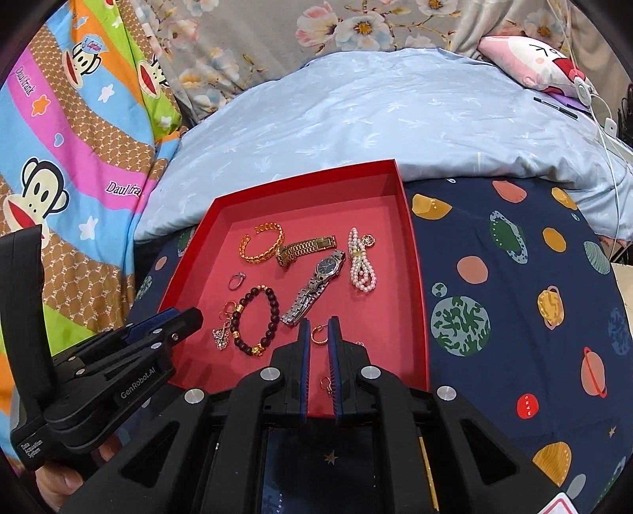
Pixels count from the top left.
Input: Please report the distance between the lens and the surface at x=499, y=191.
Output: 22.1cm
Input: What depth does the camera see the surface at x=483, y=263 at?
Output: 18.7cm
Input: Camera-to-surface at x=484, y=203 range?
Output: 22.1cm
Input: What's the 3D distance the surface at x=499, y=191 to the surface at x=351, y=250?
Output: 19.6cm
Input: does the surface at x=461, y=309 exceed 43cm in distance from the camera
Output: No
